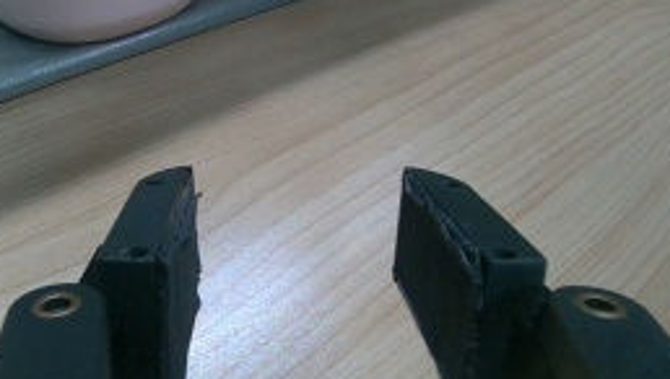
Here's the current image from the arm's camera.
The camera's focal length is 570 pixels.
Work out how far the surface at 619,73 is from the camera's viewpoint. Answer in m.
about 0.321 m
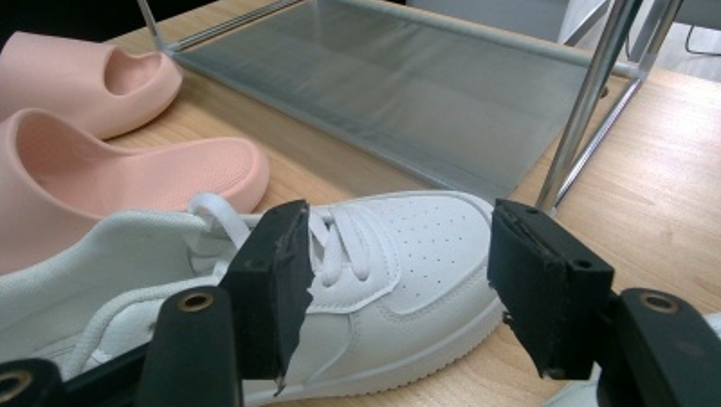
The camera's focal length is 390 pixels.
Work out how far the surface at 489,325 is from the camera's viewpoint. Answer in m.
about 0.200 m
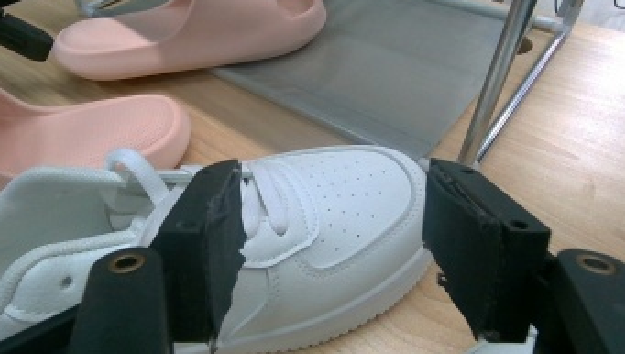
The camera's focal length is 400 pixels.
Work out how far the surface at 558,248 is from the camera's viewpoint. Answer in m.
about 0.242 m
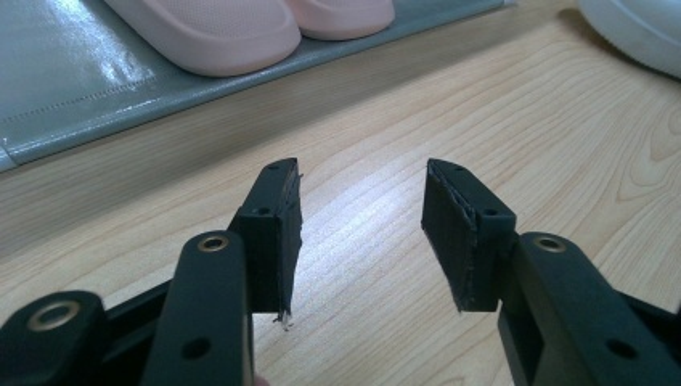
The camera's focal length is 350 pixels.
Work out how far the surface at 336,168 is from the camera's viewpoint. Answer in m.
about 0.202 m
